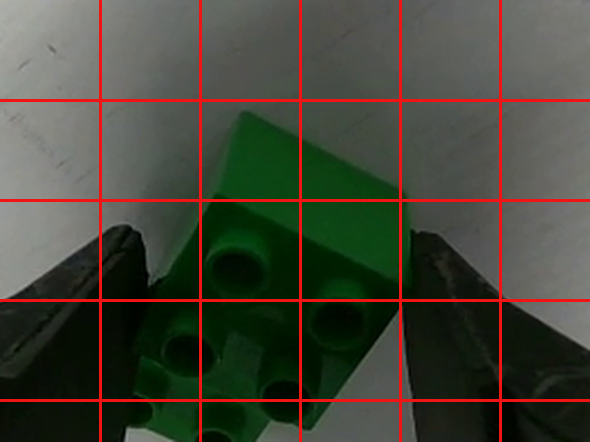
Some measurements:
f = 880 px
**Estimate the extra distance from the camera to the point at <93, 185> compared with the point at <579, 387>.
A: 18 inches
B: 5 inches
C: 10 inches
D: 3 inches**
D: 3 inches

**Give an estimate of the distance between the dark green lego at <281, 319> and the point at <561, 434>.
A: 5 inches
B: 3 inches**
B: 3 inches

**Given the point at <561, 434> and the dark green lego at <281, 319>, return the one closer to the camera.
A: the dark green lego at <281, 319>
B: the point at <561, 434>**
B: the point at <561, 434>

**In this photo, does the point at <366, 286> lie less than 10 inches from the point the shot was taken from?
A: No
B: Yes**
B: Yes

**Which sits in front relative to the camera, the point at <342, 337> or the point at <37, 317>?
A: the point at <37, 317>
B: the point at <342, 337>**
A: the point at <37, 317>

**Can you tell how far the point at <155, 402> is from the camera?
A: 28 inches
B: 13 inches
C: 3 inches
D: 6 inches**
D: 6 inches

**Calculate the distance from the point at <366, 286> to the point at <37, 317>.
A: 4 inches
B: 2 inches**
B: 2 inches

